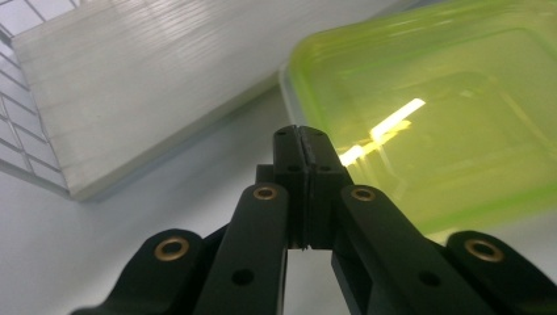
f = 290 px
[request] How far back from the table at x=79, y=261 is pixel x=447, y=58 along the optical axis, in millimetres? Roughly is fine. Digits only.
[reply] 40
[request] Looking at this photo, what's the depth of the yellow-green lidded container at x=445, y=112, in millimetres? Roughly is fine. Digits only.
[reply] 176
[request] Which one is closer up, pixel x=111, y=106 or pixel x=112, y=260?
[reply] pixel x=112, y=260
[request] How far back is pixel x=467, y=41 relative to pixel x=108, y=133, as seen by the camera, in millimetres? Roughly is fine. Digits only.
[reply] 29
